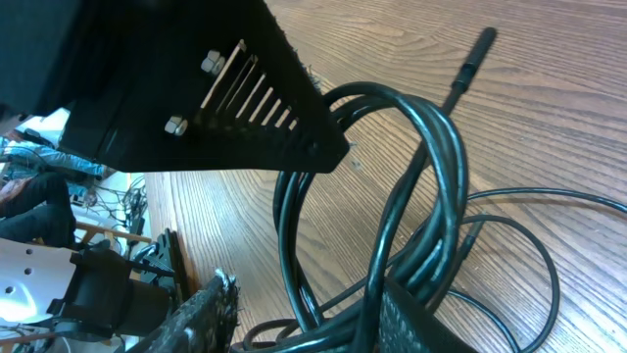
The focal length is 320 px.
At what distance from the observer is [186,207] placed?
22.63 inches

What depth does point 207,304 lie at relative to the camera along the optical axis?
2.87 inches

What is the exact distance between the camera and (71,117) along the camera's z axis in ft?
0.256

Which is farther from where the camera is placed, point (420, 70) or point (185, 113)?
point (420, 70)

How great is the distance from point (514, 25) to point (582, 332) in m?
0.322

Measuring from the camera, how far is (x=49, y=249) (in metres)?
0.306

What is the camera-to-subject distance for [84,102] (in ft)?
0.252

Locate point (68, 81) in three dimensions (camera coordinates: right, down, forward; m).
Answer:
(-0.049, -0.019, 0.064)

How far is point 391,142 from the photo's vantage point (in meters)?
0.384

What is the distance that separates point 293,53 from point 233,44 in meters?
0.018

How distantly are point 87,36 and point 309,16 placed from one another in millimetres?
680

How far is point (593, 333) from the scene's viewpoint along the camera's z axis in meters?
0.211

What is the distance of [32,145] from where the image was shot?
112.08 inches

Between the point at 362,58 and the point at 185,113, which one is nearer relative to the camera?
the point at 185,113

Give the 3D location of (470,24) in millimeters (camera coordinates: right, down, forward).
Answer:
(205, -193, 404)

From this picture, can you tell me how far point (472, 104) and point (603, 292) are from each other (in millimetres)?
206

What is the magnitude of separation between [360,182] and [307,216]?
79 mm

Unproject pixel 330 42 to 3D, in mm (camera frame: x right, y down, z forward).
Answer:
(35, -237, 569)

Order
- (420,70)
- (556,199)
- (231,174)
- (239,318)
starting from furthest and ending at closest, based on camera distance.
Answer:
(231,174), (420,70), (239,318), (556,199)

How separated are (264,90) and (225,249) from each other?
40.1cm

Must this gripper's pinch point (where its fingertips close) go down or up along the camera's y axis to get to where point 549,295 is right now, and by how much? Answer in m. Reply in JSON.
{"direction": "down", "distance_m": 0.054}

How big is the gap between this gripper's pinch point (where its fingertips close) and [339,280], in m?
0.253

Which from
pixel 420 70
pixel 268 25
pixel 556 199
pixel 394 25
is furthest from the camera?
pixel 394 25

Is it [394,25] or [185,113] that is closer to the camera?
[185,113]

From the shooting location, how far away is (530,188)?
0.272 meters

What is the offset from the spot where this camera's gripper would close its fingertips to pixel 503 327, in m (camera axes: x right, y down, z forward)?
(0.145, 0.080, 0.142)

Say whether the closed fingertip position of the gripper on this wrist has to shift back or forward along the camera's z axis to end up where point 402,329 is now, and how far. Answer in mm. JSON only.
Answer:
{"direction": "back", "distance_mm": 22}
